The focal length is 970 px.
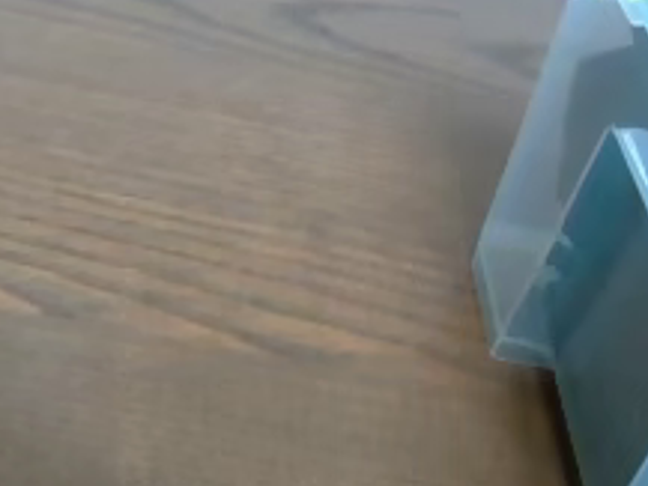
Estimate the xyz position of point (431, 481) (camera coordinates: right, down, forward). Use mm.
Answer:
(32, 73, 302)

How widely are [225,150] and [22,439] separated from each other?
17.6cm

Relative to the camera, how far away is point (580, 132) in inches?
12.86

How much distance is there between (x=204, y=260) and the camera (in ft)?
1.150

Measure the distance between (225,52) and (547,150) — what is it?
0.597 ft

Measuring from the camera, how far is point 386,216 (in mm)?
403

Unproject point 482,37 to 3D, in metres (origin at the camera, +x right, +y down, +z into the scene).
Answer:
(0.080, -0.108, 0.556)

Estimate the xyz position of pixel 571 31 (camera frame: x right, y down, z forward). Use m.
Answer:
(0.076, -0.066, 0.340)

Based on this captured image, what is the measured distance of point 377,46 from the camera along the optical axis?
51.7 centimetres

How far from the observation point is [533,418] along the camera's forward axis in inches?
13.27

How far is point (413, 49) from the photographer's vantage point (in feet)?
1.718

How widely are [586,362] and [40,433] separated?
16.7 cm

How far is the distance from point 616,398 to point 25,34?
298 millimetres

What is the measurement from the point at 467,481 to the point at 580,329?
0.059m

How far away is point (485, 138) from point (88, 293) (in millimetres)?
223

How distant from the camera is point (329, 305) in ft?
1.156

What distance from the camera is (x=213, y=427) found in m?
0.292

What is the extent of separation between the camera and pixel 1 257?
32.1 centimetres
